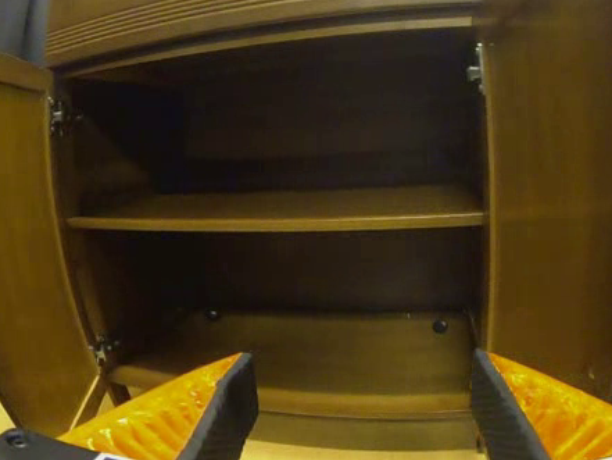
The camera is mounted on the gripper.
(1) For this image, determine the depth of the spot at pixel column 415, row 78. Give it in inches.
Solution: approximately 27 in
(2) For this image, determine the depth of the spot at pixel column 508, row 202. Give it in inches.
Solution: approximately 13 in
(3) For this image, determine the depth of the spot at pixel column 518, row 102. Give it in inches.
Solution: approximately 11 in
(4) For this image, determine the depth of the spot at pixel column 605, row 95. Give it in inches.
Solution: approximately 6 in
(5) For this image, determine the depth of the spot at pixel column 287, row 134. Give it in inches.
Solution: approximately 31 in
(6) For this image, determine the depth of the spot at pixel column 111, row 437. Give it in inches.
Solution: approximately 4 in
